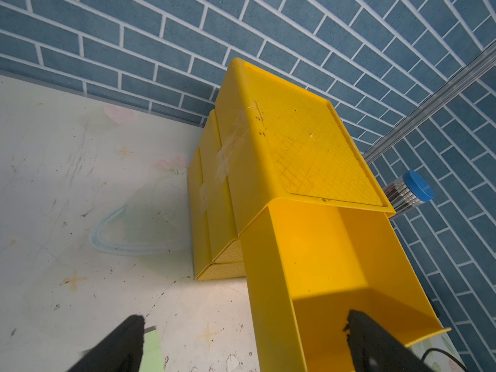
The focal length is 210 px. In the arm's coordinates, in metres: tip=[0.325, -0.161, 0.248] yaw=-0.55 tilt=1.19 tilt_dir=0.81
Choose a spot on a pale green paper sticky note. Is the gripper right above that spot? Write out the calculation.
Pale green paper sticky note: pixel (152, 354)
Spot straight below the gripper: (152, 355)
Offset right in the image ~ -0.001 m
Offset up in the image ~ 0.001 m
Image right, in the arm's axes = (cos(yaw), sin(yaw)) = (cos(-0.55), sin(-0.55)) = (0.853, -0.523)
Image up, in the arm's axes = (-sin(yaw), cos(yaw)) = (0.523, 0.853)
Move = offset right * image right + offset up * image up = -0.001 * (0.853, -0.523) + 0.001 * (0.523, 0.853) = (0.000, 0.001) m
Goal = tip + move = (0.325, -0.161) + (0.000, 0.001) = (0.325, -0.160) m
Distance to move = sqrt(0.000**2 + 0.001**2) = 0.001 m
Lined up (within 0.02 m)? 0.001 < 0.02, so yes
